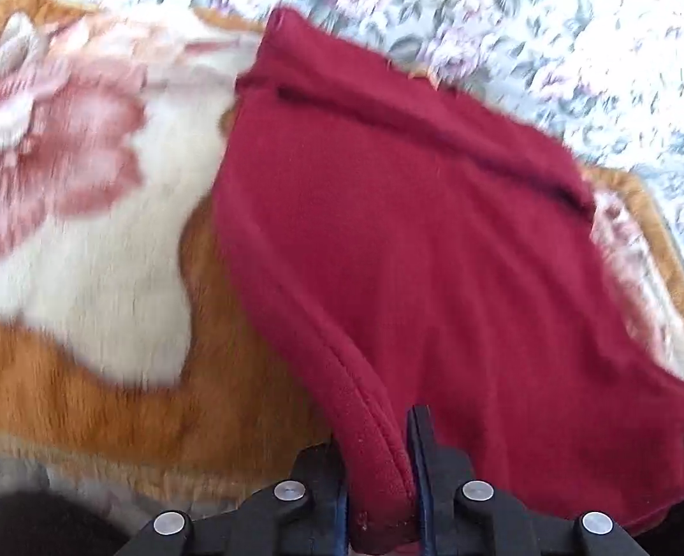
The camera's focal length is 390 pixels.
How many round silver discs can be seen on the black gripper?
Four discs

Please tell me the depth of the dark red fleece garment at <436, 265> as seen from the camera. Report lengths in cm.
23.7 cm

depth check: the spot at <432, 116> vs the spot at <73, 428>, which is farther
The spot at <432, 116>

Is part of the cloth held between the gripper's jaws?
Yes, it is.

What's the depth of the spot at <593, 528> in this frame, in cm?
5.4 cm

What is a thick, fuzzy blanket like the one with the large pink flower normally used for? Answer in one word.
Warmth

